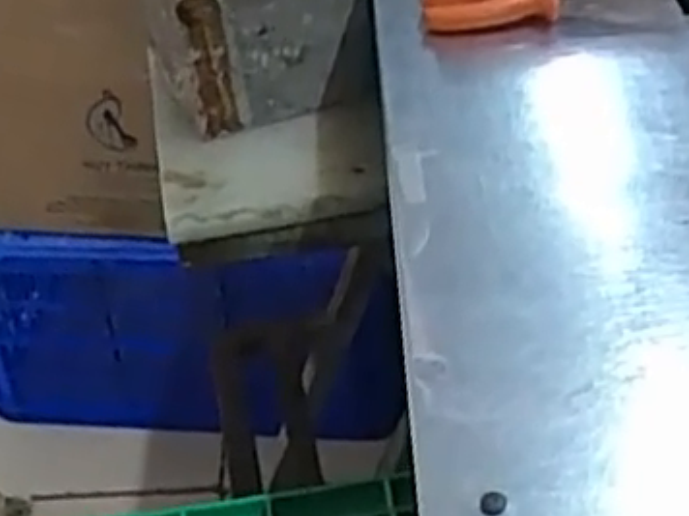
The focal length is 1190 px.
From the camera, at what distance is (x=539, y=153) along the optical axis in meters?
0.657

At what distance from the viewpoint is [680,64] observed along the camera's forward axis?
742mm

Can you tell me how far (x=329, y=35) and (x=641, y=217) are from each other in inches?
14.99

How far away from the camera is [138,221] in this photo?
1.533 metres

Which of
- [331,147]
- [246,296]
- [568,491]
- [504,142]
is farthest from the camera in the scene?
[246,296]

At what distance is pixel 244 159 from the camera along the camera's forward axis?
35.58 inches

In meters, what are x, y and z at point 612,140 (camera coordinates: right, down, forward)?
(0.148, -0.065, 0.668)

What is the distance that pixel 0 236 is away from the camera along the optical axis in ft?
5.155

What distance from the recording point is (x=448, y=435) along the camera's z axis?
19.30 inches

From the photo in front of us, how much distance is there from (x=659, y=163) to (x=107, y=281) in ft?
3.466

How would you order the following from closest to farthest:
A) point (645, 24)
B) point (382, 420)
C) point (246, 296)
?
point (645, 24) < point (382, 420) < point (246, 296)

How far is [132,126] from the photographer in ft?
4.785

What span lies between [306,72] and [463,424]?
1.616ft

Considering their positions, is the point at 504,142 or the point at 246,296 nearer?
the point at 504,142

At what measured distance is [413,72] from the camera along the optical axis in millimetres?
760

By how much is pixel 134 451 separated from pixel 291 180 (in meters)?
0.946

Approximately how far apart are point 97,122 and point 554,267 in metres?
0.988

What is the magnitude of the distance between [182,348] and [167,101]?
679 mm

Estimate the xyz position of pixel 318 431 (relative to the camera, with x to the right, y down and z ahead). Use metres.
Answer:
(-0.029, 0.191, 1.308)

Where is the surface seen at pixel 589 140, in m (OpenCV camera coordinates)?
(0.135, -0.066, 0.669)

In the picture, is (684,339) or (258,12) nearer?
(684,339)

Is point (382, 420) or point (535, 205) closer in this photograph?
point (535, 205)

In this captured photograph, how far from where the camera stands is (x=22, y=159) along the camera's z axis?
1.511m
